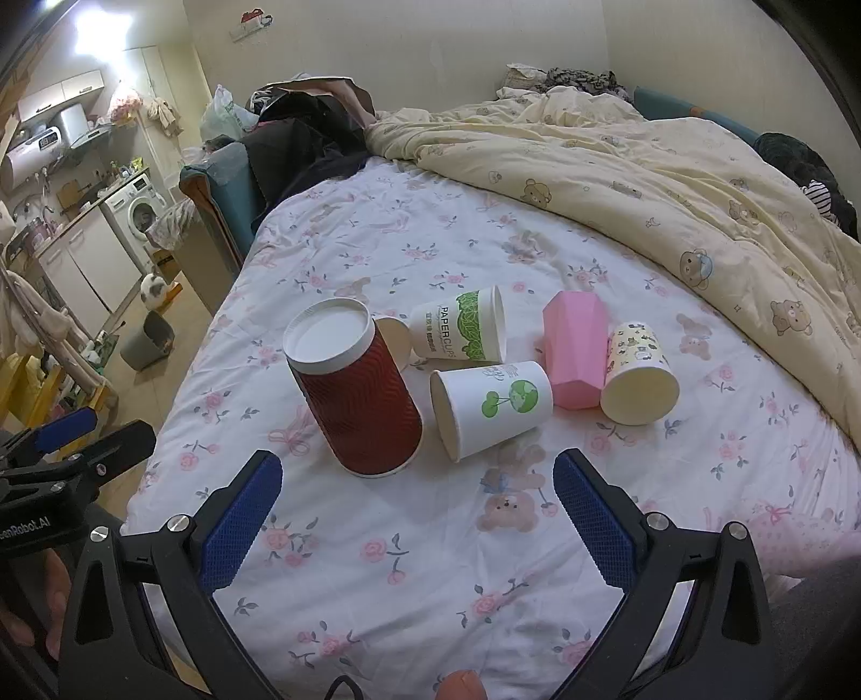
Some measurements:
To widen the gap between the red cup @ (342, 365) and the tree-printed white paper cup @ (482, 407) by moving only the red cup @ (342, 365), should it be shoved right or left in the image? Answer: Left.
Using pixel coordinates with the origin at the top-left corner, does the red cup @ (342, 365) have a smaller x value than the tree-printed white paper cup @ (482, 407)? Answer: Yes.
